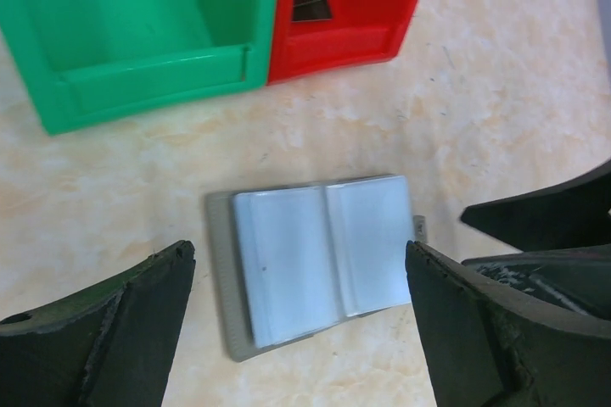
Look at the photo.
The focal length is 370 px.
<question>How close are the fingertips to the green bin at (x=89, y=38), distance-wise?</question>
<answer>Around 173mm.</answer>
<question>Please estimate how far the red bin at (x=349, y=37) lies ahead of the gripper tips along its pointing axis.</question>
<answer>Around 163mm.</answer>
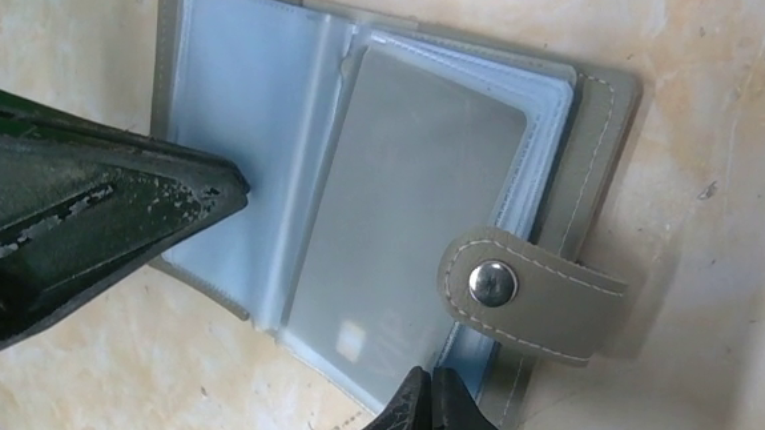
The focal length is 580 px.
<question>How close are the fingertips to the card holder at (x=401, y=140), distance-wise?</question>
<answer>Around 65mm.</answer>
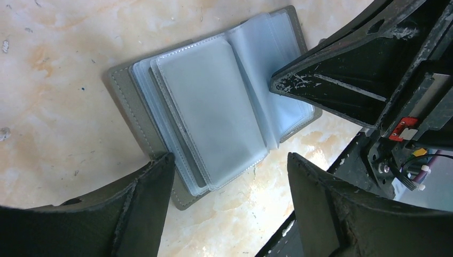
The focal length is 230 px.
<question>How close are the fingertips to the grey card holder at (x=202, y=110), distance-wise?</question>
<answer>Around 37mm.</answer>
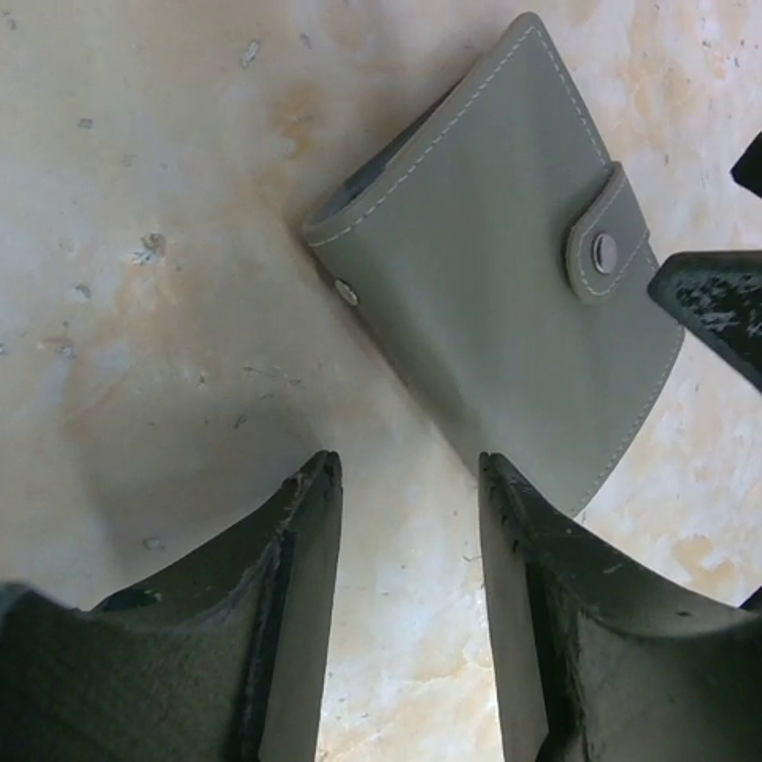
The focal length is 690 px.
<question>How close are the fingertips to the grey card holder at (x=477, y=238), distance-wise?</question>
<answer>Around 52mm.</answer>
